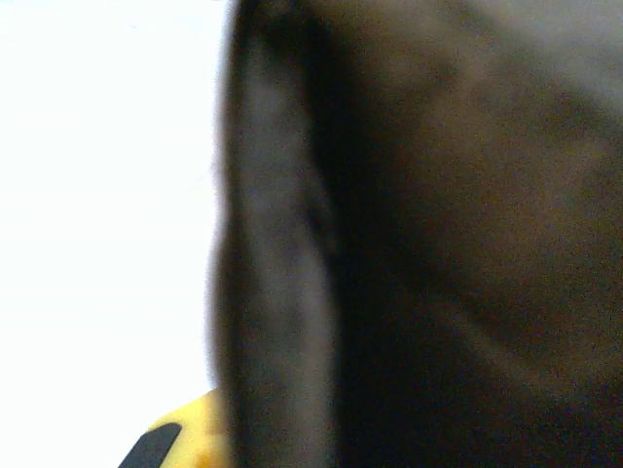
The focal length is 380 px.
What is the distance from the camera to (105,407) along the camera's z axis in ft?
0.837

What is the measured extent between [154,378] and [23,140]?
17.1 cm

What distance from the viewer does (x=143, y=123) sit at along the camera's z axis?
24.2cm

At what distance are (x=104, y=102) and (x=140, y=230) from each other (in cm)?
8.1

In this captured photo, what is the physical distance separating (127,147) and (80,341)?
12.8 centimetres

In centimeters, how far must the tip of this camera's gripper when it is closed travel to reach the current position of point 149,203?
19.5

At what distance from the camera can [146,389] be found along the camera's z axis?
263mm

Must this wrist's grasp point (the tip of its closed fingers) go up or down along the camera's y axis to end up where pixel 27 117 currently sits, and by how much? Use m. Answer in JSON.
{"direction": "up", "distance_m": 0.104}

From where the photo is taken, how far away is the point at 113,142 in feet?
0.778

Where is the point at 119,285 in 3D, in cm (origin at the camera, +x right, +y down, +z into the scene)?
(-12.2, 3.3, 24.8)

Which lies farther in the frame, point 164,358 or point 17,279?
point 164,358

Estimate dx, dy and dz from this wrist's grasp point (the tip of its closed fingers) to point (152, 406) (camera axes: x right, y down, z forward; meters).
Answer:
(-0.108, 0.084, 0.173)

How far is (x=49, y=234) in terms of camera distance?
9.12 inches

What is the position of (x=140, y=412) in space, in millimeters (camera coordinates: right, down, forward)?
(-115, 123, 263)

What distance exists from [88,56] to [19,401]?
0.713ft

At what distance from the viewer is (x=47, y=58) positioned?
0.722ft

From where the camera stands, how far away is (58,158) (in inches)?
8.99

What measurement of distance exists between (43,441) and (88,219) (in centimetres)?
14.7

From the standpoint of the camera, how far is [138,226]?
0.814 feet

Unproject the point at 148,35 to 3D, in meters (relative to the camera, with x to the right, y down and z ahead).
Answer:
(-0.098, -0.124, 0.236)

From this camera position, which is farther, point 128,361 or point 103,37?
point 128,361

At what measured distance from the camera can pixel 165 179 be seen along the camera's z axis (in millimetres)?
250

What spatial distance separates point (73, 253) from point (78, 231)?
14mm
